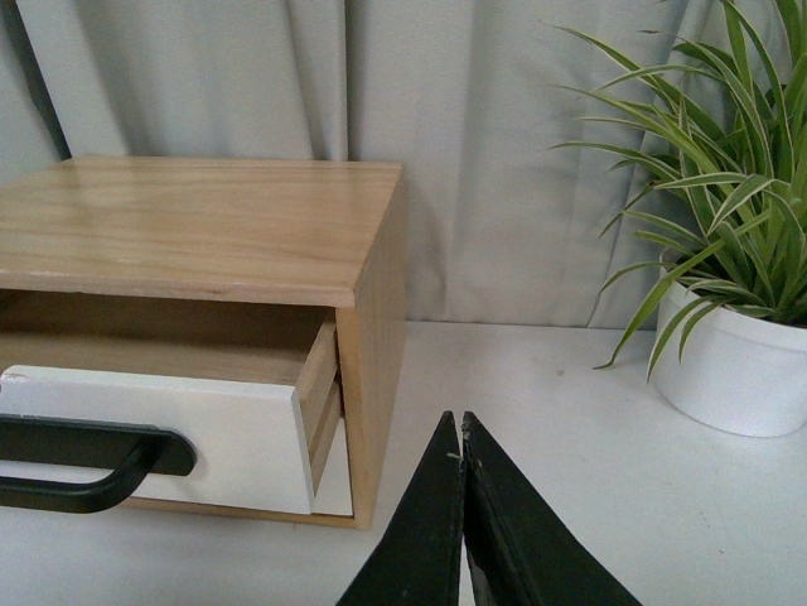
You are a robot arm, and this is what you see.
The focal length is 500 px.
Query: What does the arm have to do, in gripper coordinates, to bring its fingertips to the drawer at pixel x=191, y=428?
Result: left: 10.8cm, down: 9.5cm and forward: 9.8cm
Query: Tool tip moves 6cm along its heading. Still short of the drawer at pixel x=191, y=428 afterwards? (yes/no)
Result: yes
